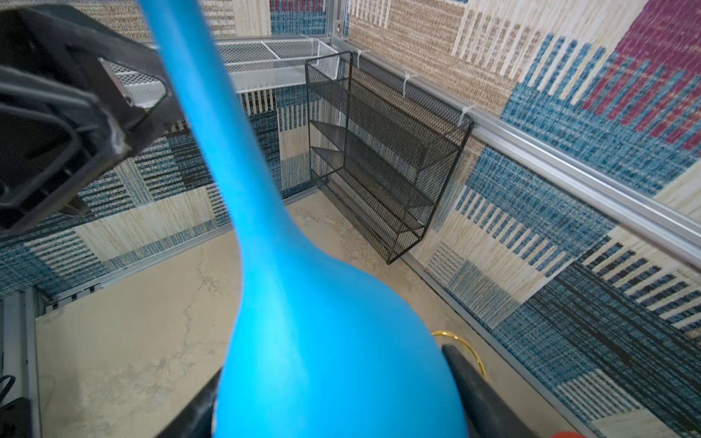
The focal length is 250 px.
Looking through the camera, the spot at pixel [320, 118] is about 30 inches away.
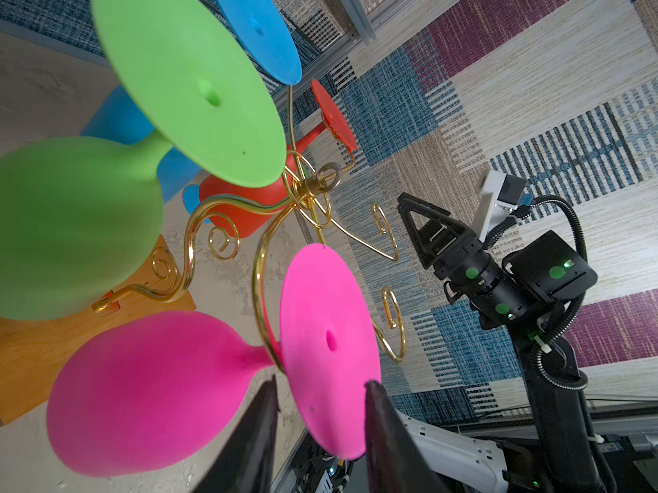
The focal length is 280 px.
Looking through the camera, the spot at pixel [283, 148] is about 5 inches away.
